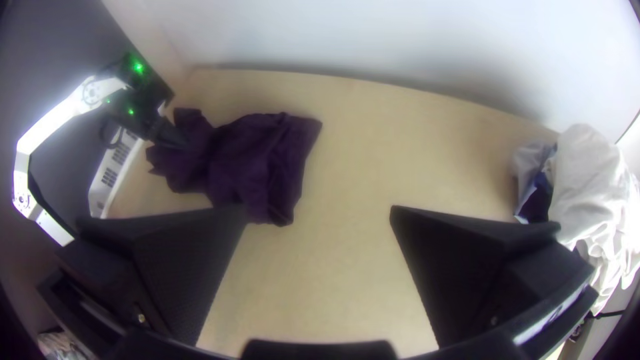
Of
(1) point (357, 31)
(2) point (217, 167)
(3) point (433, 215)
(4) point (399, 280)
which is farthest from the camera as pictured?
(1) point (357, 31)

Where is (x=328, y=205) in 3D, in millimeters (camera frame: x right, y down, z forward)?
(12, 84, 363)

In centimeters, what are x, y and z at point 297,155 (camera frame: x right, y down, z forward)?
(-3.9, 0.3, 38.9)

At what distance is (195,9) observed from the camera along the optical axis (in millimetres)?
585

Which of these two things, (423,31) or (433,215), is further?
(423,31)

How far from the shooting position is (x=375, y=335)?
9.50 inches

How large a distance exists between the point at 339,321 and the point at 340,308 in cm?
2.2

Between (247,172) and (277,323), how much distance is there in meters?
0.251

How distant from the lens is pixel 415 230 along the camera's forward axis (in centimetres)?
8.3

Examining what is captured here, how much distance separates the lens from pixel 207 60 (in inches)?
33.42

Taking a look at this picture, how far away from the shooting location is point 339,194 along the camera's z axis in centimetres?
36.8

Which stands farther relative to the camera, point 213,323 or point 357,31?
point 357,31

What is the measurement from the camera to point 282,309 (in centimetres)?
29.0

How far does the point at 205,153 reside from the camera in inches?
16.30

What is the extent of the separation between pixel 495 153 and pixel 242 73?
0.664m

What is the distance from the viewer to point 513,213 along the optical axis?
266 mm

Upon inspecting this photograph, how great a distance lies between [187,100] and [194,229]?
28.76 inches

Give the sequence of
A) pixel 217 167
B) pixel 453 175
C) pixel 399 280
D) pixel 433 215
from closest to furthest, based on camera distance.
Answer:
pixel 433 215
pixel 399 280
pixel 453 175
pixel 217 167

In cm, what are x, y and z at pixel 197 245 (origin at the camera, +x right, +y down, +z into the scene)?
(-4.0, 3.0, 6.2)

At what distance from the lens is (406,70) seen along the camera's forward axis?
54.0 cm

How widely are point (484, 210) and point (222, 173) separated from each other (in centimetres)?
43.7

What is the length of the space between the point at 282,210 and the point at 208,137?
0.227 m

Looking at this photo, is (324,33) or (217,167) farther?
(324,33)
